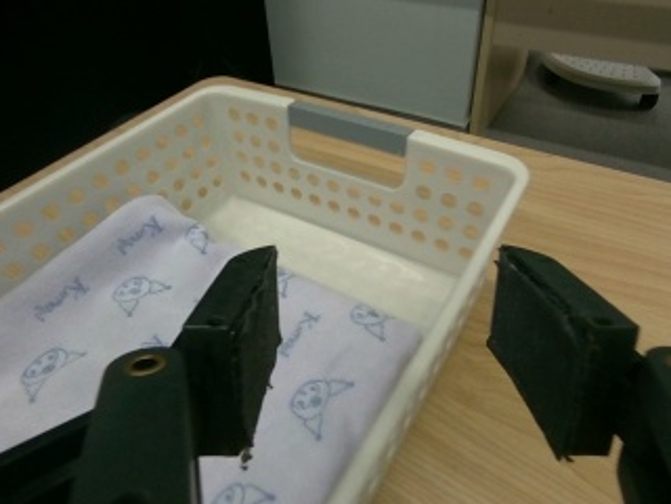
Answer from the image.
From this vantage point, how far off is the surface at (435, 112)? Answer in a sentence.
The surface at (435, 112) appears at a camera distance of 137.2 centimetres.

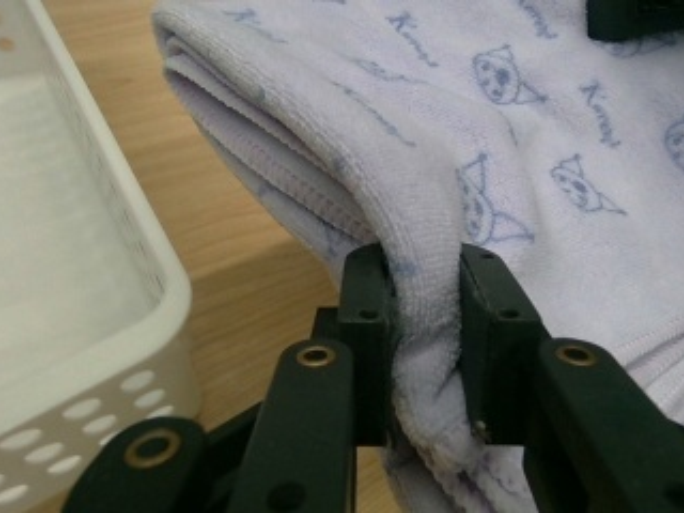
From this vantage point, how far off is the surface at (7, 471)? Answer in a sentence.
The surface at (7, 471) appears at a camera distance of 13.1 centimetres.

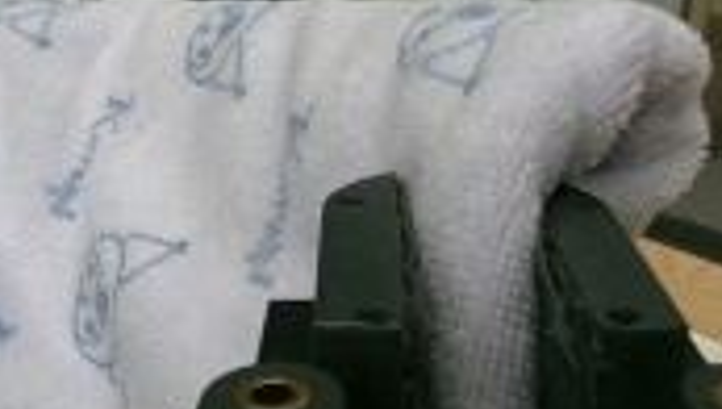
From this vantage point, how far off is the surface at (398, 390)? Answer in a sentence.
The surface at (398, 390) appears at a camera distance of 7.7 centimetres.

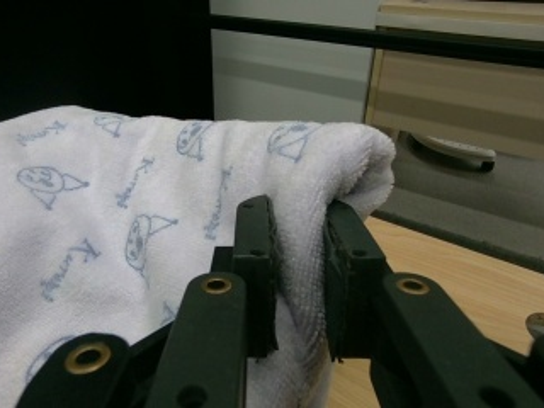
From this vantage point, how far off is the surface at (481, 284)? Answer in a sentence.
The surface at (481, 284) appears at a camera distance of 41.0 centimetres.

